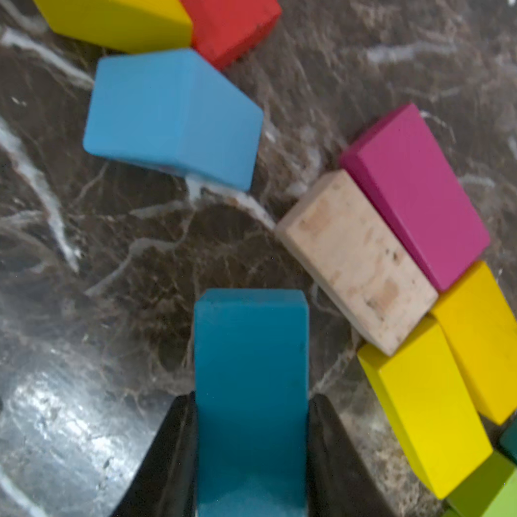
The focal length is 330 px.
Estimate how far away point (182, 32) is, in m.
0.09
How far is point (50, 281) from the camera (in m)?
0.10
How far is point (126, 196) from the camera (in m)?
0.11
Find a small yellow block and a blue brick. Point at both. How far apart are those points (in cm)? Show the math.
Small yellow block: pixel (418, 384), depth ~ 12.2 cm
Blue brick: pixel (172, 121), depth ~ 8.5 cm
Gap across the image ~ 11.5 cm
Depth gap = 12.2 - 8.5 = 3.7 cm
Distance = sqrt(gap across the image**2 + depth gap**2) = sqrt(11.5**2 + 3.7**2) = 12.1 cm
